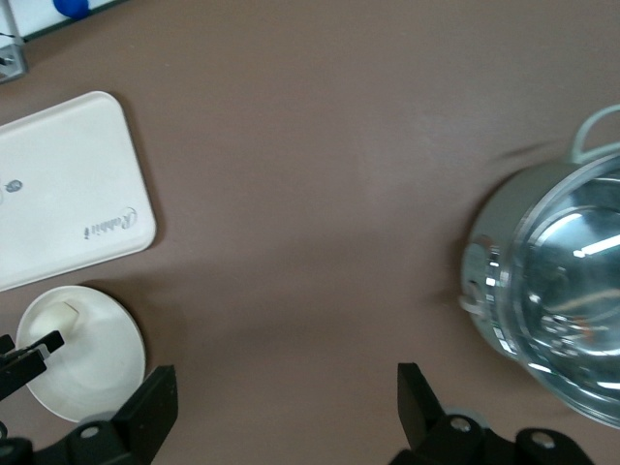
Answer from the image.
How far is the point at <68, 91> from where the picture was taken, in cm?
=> Roughly 50.7 centimetres from the viewpoint.
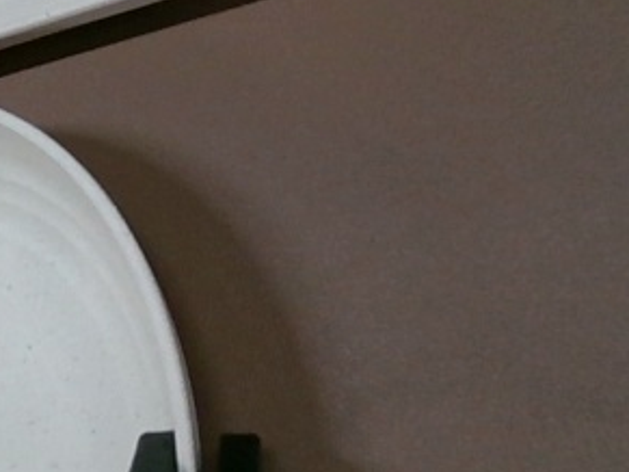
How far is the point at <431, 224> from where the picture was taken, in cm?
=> Roughly 16.9 centimetres from the viewpoint.
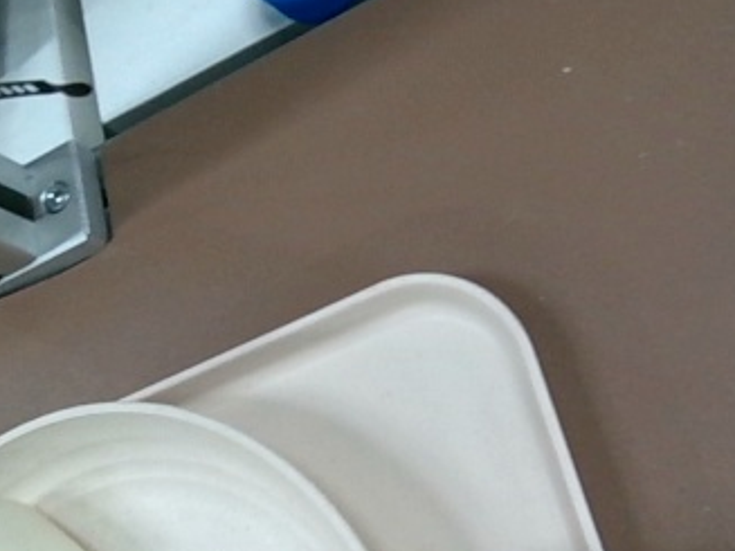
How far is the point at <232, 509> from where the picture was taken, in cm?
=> Roughly 25.1 centimetres from the viewpoint.
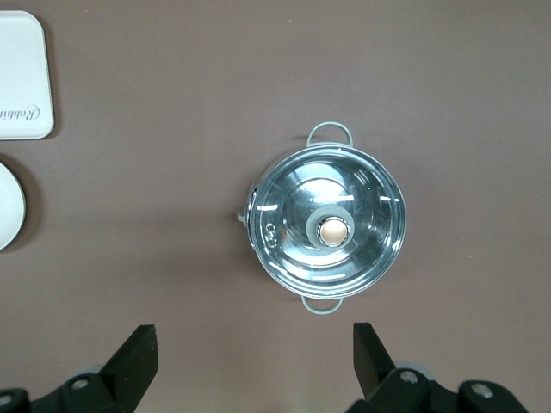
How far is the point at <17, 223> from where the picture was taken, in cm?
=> Roughly 62.8 centimetres from the viewpoint.
